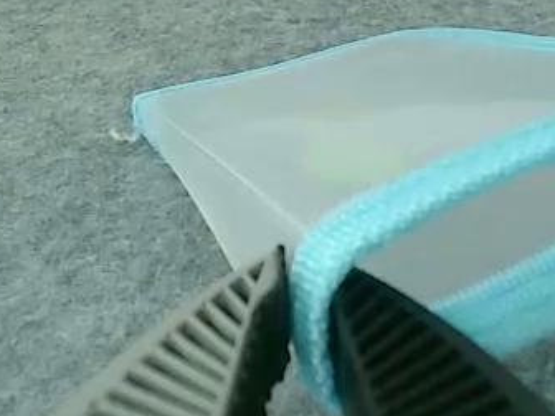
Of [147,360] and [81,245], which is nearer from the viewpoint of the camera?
[147,360]

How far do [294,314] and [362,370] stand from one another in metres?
0.025

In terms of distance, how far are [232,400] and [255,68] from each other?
258 mm

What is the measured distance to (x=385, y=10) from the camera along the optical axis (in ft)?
1.153

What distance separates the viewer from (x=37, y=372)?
25.3 centimetres

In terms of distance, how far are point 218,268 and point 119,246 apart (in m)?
0.040

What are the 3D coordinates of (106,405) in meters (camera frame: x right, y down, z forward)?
(-0.020, 0.023, 0.095)

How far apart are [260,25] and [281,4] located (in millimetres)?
20

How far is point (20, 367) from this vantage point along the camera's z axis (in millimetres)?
256

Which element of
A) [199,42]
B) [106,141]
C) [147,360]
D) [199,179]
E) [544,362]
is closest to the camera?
[147,360]

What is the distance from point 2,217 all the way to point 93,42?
10.9cm

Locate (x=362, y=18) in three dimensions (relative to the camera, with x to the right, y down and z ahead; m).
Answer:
(0.040, -0.091, 0.350)

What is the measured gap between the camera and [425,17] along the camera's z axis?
34.4cm

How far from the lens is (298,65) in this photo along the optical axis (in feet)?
1.039

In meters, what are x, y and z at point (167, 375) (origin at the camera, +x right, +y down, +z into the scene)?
(-0.014, 0.021, 0.100)

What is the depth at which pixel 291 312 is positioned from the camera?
12.3 cm

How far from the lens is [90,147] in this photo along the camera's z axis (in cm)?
32.0

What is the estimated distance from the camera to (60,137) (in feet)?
1.071

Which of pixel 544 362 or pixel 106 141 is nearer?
pixel 544 362

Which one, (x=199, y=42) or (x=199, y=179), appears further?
(x=199, y=42)

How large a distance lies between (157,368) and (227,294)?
0.018 metres

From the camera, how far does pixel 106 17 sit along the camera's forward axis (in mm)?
382

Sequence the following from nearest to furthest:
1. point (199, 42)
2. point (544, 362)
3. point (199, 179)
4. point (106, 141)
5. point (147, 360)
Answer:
point (147, 360) < point (544, 362) < point (199, 179) < point (106, 141) < point (199, 42)
